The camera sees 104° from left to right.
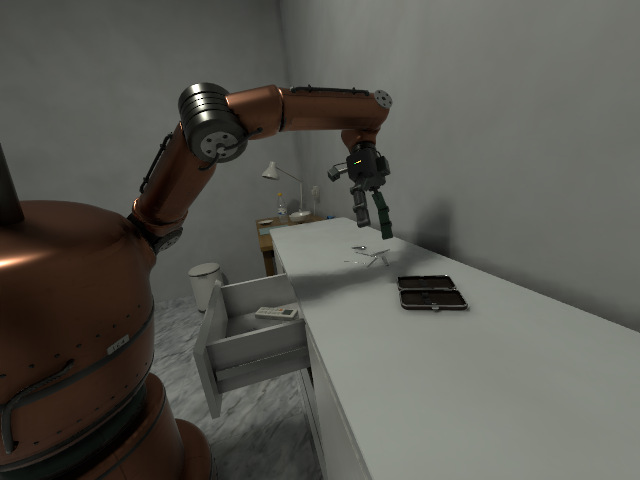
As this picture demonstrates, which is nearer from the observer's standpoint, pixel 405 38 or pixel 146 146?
pixel 405 38

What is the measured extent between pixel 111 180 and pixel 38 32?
100.2 centimetres

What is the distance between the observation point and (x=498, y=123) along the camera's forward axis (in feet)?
1.622

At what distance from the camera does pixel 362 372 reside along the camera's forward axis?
12.50 inches

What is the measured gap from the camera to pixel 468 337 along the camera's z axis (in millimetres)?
356

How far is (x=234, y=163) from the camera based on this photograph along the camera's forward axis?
7.207 feet

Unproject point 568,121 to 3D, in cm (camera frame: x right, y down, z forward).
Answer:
(38.3, -18.2, 38.9)

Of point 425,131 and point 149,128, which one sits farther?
point 149,128

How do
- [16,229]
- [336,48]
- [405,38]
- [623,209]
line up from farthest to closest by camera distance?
[336,48] → [405,38] → [16,229] → [623,209]

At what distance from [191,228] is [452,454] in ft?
7.792

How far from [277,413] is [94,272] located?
1043mm

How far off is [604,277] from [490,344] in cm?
22.1

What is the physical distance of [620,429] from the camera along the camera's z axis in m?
0.223

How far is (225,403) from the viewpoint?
1.250m

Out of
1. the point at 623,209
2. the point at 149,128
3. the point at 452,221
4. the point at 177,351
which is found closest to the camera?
the point at 623,209

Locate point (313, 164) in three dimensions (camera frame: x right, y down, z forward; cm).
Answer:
(-4.9, -56.6, 189.5)

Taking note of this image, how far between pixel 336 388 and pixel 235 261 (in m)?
2.244

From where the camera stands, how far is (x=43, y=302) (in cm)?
40.7

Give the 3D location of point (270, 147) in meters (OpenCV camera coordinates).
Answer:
(-0.440, -0.822, 2.245)

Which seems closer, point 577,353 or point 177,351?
point 577,353

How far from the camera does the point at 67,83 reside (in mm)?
1793

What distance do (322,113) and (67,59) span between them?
2409mm

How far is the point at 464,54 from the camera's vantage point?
0.538 metres
